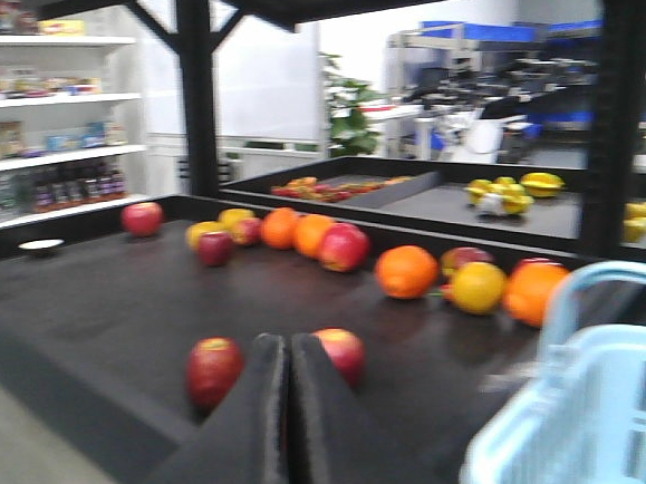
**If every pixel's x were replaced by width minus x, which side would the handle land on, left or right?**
Left

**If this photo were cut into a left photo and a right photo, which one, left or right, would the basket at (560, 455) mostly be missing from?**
Left

